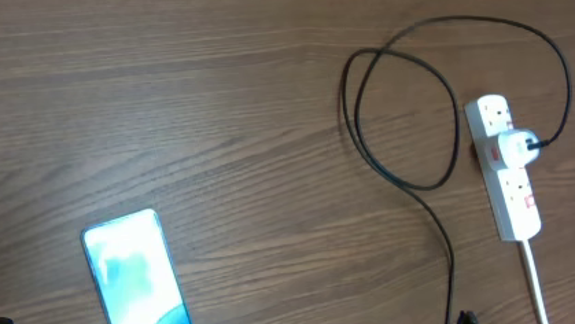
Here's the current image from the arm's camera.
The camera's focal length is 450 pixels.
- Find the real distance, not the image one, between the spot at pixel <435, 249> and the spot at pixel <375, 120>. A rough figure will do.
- 19 cm.
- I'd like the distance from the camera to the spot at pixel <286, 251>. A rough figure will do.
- 51 cm.
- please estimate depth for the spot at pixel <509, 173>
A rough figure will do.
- 66 cm.
